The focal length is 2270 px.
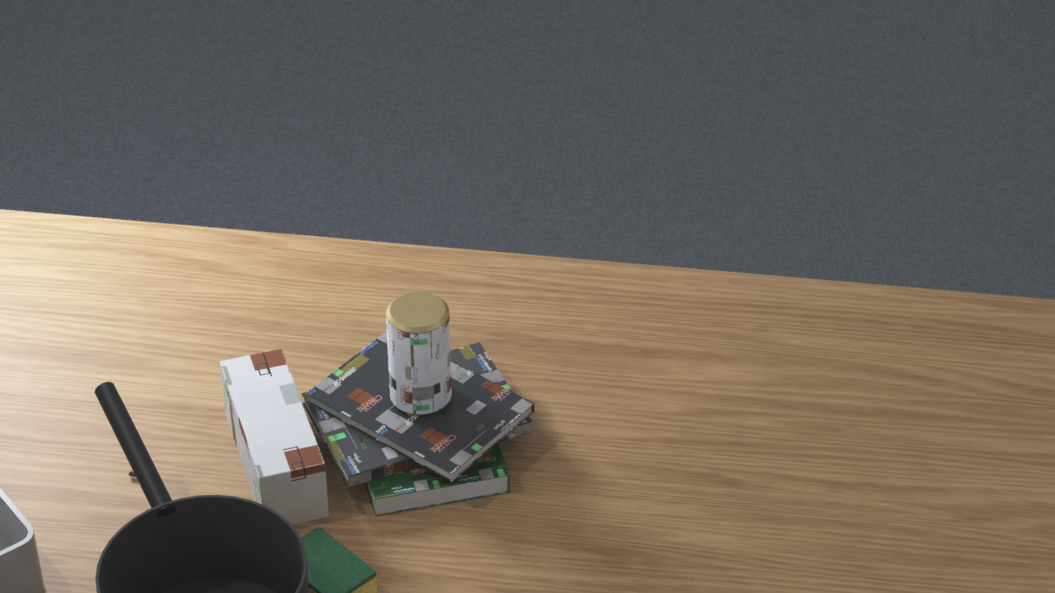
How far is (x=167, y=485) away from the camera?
2.406 meters

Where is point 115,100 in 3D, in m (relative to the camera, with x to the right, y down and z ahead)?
(-0.831, -0.395, 4.572)

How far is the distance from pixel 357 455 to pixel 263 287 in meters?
0.360

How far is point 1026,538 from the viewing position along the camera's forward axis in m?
2.346

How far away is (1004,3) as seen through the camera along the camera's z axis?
4863mm

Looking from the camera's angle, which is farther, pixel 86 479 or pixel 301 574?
pixel 86 479

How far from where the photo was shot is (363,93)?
459.3 cm

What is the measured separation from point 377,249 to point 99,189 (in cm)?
174.0

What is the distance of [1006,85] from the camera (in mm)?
4619

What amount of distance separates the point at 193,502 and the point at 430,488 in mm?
265

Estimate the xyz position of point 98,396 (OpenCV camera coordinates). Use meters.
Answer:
(-0.437, 0.102, 2.310)

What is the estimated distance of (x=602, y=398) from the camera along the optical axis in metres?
2.515

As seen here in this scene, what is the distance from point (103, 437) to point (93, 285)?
0.270m

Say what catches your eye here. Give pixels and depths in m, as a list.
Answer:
- box [274,436]: 2.353 m
- book [427,435]: 2.388 m

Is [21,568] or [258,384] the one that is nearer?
[21,568]

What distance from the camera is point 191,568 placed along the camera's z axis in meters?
2.281

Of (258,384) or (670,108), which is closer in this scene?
(258,384)

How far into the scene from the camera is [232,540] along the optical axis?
226.2cm
